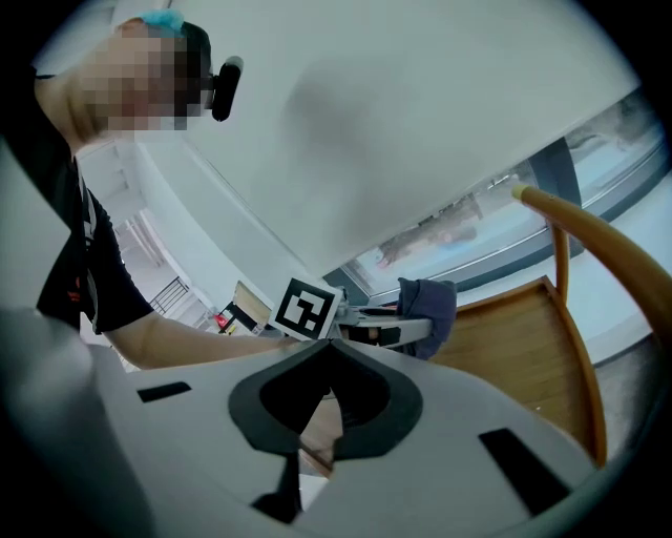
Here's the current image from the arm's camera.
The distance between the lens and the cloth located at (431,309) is 177 millimetres.
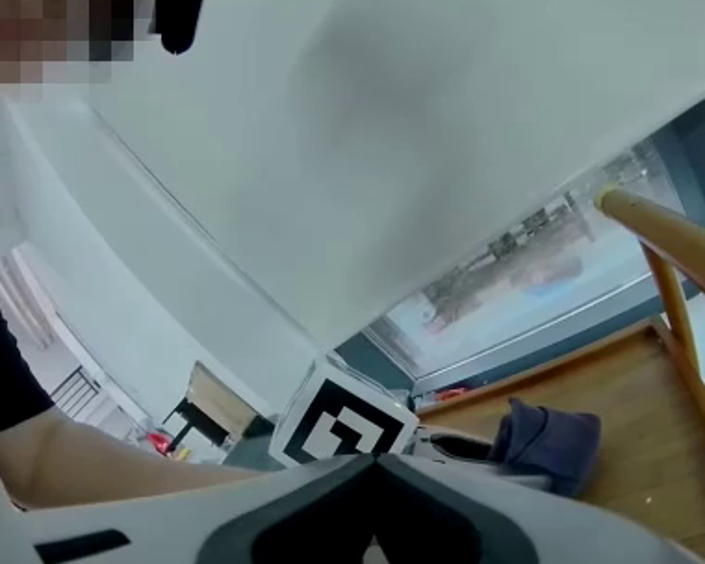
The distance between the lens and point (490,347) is 731 millimetres.
